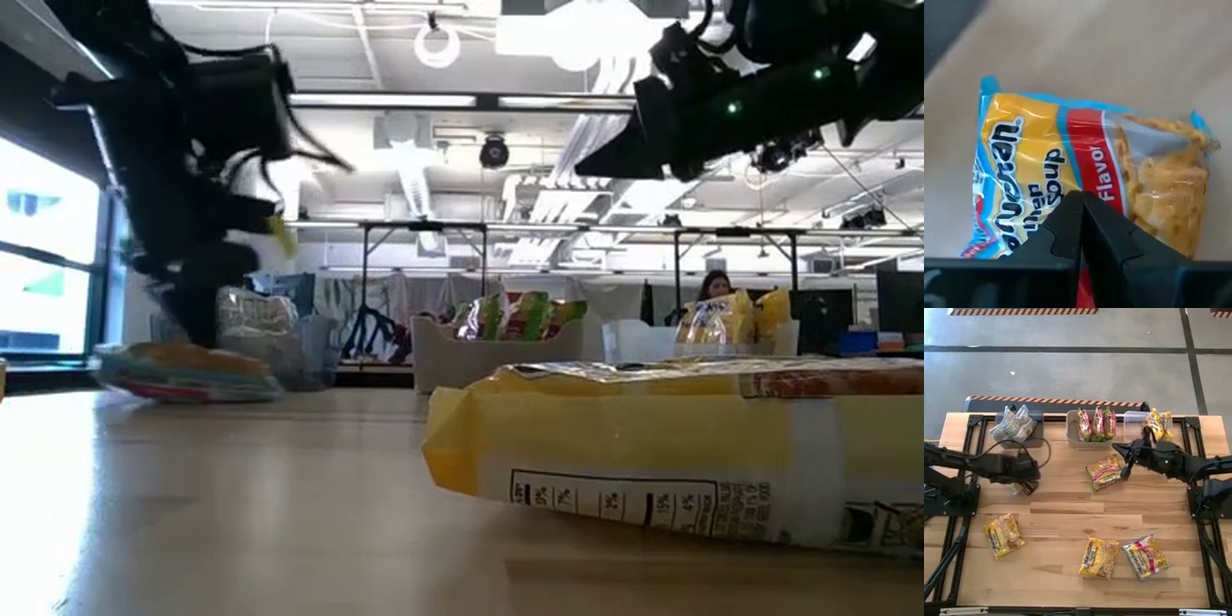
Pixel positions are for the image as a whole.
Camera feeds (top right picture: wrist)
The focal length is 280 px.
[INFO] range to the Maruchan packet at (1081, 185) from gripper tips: 0.3 in
